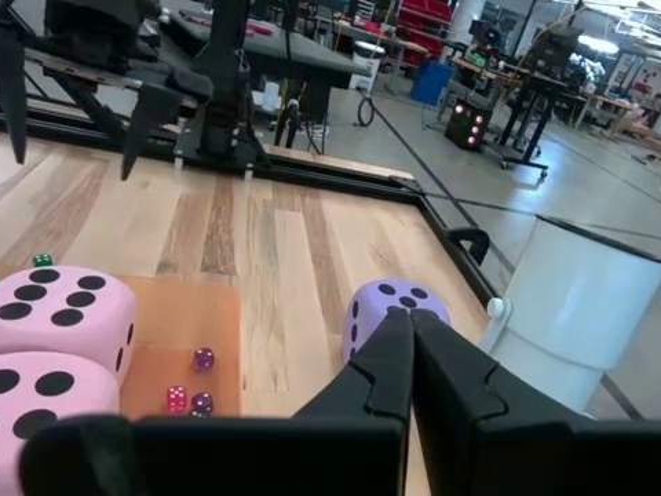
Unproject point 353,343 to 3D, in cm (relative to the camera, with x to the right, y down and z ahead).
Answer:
(2.1, 8.7, 40.9)

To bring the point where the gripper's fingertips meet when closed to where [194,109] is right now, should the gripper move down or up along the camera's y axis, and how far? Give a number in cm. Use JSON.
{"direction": "up", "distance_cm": 14.6}

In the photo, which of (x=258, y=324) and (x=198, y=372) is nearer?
(x=198, y=372)

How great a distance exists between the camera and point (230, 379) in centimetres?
38.1

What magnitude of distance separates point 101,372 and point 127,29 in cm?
25.0

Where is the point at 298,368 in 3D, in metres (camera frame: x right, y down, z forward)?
(-0.029, 0.110, 0.413)

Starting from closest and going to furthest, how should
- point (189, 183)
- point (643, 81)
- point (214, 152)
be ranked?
1. point (189, 183)
2. point (214, 152)
3. point (643, 81)

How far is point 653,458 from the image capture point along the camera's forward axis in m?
0.032

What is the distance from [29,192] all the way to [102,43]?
29.2 cm

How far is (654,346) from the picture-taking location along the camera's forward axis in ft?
7.334

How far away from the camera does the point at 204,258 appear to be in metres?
0.529

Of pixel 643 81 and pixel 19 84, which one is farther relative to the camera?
pixel 643 81

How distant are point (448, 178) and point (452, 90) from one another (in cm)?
193.8

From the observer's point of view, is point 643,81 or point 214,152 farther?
point 643,81

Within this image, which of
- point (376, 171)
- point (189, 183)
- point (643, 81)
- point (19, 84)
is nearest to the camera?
point (19, 84)

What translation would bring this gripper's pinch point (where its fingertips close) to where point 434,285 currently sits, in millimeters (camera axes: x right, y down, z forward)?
(122, 33, 489)

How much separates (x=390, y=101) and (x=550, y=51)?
1976 millimetres

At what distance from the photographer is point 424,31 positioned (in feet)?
16.709

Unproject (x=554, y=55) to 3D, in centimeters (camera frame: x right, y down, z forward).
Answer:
(212.5, -182.6, 406.7)

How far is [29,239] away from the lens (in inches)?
19.01

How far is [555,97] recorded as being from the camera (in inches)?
165.19

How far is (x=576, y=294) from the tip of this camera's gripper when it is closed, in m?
0.269

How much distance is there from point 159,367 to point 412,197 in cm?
57.2

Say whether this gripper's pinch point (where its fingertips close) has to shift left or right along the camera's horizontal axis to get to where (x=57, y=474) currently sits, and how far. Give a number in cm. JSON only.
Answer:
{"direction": "left", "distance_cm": 4.2}

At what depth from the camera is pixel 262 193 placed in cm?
71.4

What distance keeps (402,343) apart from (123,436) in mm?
55

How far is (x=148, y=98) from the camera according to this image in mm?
366
